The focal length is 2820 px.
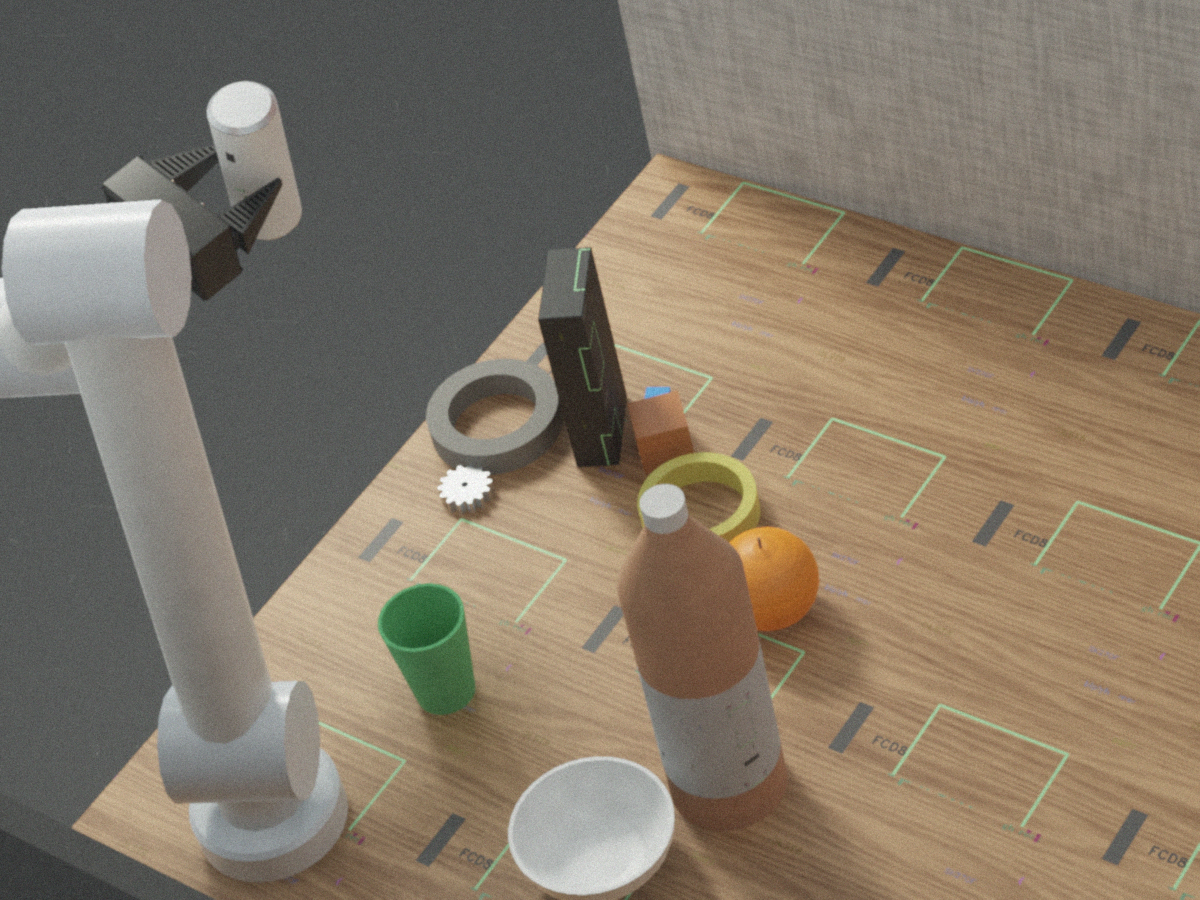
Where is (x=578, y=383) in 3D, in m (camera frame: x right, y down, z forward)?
(-0.017, -0.053, 2.267)

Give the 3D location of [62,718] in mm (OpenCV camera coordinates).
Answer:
(-643, 321, 3371)

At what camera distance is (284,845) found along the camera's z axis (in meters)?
2.077

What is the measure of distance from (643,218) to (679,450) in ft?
1.031

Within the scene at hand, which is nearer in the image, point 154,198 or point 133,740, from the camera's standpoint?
point 154,198

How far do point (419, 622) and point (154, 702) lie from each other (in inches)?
49.57

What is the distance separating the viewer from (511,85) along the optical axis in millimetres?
4059

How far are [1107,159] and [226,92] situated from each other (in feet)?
2.326

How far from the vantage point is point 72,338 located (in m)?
1.826

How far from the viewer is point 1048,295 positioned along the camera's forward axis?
7.818 ft

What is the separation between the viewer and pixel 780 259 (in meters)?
2.473

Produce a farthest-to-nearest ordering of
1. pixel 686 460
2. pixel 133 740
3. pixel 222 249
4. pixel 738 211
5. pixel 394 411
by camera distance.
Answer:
pixel 394 411, pixel 133 740, pixel 738 211, pixel 686 460, pixel 222 249

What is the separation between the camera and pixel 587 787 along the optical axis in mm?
2081

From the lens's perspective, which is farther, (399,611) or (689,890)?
(399,611)

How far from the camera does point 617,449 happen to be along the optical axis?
2.329 meters

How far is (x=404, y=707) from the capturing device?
2.195 meters

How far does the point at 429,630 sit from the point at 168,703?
23.1 cm

